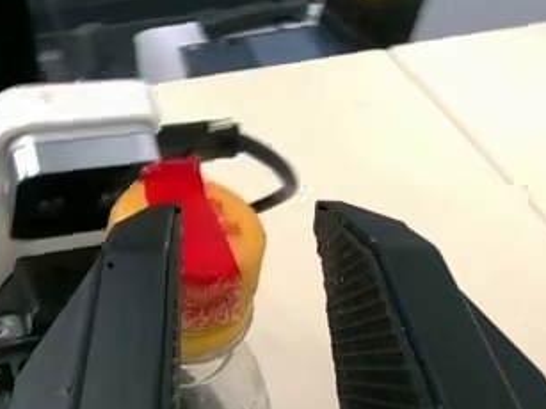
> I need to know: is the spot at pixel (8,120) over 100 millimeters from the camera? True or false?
true
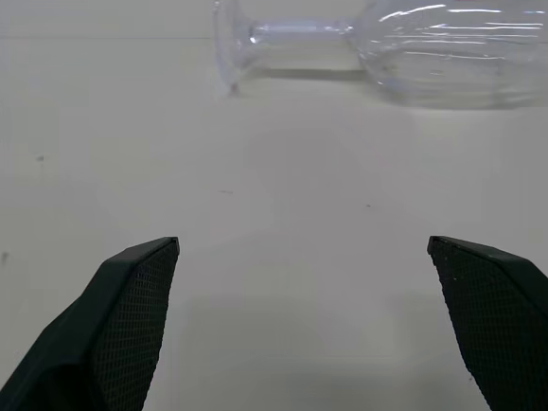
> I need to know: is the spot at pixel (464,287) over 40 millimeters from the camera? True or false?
true
